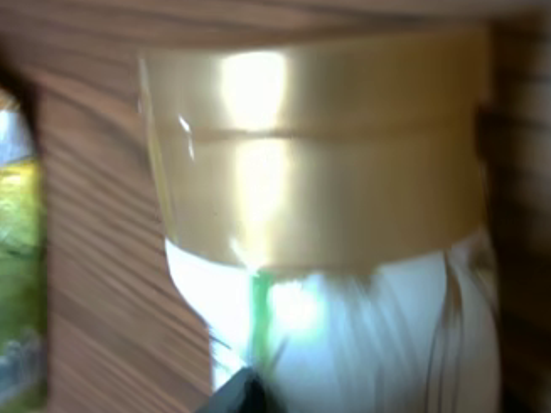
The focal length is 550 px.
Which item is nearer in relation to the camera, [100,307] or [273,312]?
[273,312]

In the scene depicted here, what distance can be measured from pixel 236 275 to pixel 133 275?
3.58 inches

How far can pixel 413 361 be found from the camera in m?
0.07

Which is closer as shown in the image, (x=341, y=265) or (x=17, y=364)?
(x=341, y=265)

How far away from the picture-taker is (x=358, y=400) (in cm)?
6.9

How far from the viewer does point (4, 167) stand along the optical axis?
17.0 centimetres

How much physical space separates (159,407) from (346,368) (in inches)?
4.68

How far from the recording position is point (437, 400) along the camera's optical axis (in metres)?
0.07

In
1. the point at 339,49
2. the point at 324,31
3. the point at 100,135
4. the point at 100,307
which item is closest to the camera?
the point at 339,49

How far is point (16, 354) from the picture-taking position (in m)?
0.20

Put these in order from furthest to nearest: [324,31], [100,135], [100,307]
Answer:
[100,307], [100,135], [324,31]

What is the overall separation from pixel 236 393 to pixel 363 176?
0.128ft

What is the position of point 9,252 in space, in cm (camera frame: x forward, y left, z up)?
(18.1, 8.0, -1.4)

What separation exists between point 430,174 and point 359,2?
0.144ft

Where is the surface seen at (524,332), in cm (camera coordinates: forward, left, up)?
(9.4, -4.5, -2.3)

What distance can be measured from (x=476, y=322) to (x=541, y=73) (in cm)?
4.2

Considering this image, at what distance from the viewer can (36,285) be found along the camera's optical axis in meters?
0.19

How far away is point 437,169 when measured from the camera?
0.07 metres

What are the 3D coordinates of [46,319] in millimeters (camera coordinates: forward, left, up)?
(199, 76, -38)

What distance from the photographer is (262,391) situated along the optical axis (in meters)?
0.09

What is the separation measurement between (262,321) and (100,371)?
13.0 cm

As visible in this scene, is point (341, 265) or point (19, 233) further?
point (19, 233)

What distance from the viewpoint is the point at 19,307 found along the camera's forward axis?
18.9 centimetres
